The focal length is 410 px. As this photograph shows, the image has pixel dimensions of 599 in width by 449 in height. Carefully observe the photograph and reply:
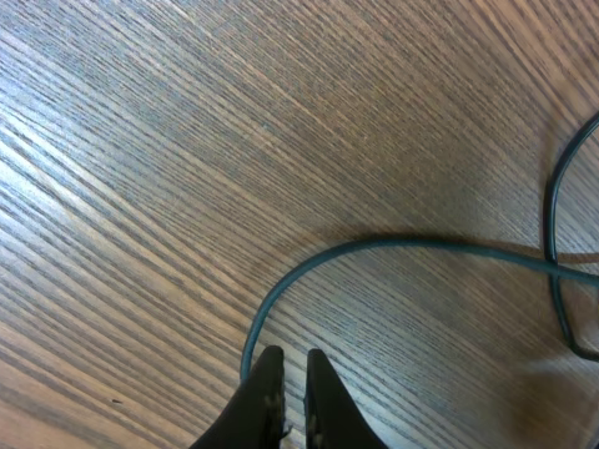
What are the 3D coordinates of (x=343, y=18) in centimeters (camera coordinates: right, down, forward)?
(1.4, -6.4, 12.4)

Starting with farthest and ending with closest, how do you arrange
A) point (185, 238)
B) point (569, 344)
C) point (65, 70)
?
point (569, 344), point (185, 238), point (65, 70)

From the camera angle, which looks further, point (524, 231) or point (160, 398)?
point (160, 398)

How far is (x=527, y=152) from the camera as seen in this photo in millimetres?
145

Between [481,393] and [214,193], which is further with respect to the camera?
[481,393]

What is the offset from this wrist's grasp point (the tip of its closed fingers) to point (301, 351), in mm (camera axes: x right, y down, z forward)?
(2, 22, 83)

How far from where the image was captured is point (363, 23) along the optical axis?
0.125 m

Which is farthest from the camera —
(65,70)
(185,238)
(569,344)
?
(569,344)

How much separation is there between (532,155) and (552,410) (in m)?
0.139

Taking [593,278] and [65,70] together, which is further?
[593,278]

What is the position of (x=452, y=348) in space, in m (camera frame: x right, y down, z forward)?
(0.069, 0.056, 0.182)

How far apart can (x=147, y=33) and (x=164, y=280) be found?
0.089m

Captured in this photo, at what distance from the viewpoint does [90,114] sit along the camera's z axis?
0.132 meters

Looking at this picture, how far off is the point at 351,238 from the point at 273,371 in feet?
0.274

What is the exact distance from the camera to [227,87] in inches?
5.15

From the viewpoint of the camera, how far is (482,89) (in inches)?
5.33

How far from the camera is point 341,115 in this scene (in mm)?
136

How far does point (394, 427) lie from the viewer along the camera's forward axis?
202mm

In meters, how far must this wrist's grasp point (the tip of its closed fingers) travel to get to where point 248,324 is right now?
0.079

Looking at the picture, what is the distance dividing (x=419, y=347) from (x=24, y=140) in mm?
174

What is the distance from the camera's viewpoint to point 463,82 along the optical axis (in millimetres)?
134

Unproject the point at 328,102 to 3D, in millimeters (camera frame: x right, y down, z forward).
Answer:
(10, -40, 135)

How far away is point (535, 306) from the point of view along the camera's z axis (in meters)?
0.174

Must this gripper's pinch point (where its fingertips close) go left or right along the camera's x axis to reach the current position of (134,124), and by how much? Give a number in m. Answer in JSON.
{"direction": "left", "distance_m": 0.054}

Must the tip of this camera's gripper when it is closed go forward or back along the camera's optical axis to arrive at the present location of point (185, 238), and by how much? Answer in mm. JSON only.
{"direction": "forward", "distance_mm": 58}

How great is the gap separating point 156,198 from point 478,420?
0.617 ft

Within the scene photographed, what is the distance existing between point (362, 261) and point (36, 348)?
143mm
